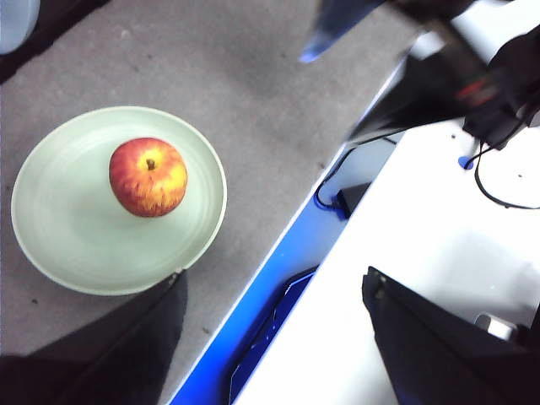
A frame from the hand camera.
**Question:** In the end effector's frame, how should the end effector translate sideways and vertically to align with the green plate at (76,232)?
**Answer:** 197 mm to the left; 88 mm down

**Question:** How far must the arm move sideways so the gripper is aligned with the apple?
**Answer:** 115 mm to the left

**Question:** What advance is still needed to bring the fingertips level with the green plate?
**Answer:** 230 mm

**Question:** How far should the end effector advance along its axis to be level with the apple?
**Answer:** 217 mm

